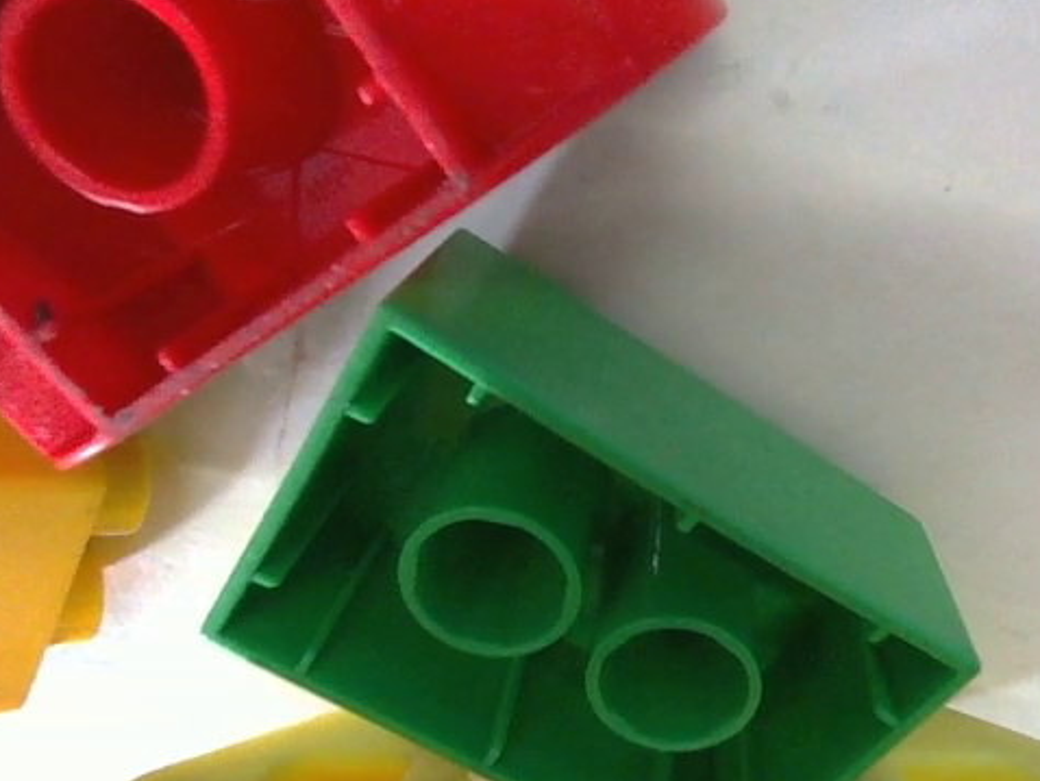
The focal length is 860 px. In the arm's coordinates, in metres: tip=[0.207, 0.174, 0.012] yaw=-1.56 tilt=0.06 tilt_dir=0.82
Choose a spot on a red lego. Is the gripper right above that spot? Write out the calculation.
Red lego: at (227, 85)
Going straight down, the gripper lands at: (654, 705)
Gap right in the image: about -0.023 m
Gap up in the image: about 0.065 m
Image right, in the arm's axes = (cos(yaw), sin(yaw)) = (cos(-1.56), sin(-1.56)) = (0.011, -1.000)
Image up, in the arm's axes = (-sin(yaw), cos(yaw)) = (1.000, 0.011)
Move = gap right * image right + gap up * image up = -0.023 * (0.011, -1.000) + 0.065 * (1.000, 0.011) = (0.065, 0.024) m
New position = tip + move = (0.207, 0.174) + (0.065, 0.024) = (0.272, 0.198) m
Length of the move = sqrt(0.065^2 + 0.024^2) = 0.069 m
Lined up (within 0.02 m)? 0.069 >= 0.02, so no
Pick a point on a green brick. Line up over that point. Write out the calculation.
Green brick: at (531, 616)
Going straight down, the gripper lands at: (654, 705)
Gap right in the image: about -0.009 m
Gap up in the image: about 0.027 m
Image right, in the arm's axes = (cos(yaw), sin(yaw)) = (cos(-1.56), sin(-1.56)) = (0.011, -1.000)
Image up, in the arm's axes = (-sin(yaw), cos(yaw)) = (1.000, 0.011)
Move = gap right * image right + gap up * image up = -0.009 * (0.011, -1.000) + 0.027 * (1.000, 0.011) = (0.027, 0.009) m
New position = tip + move = (0.207, 0.174) + (0.027, 0.009) = (0.234, 0.183) m
Length of the move = sqrt(0.027^2 + 0.009^2) = 0.028 m
Lined up before the move (within 0.02 m)? 0.028 >= 0.02, so no
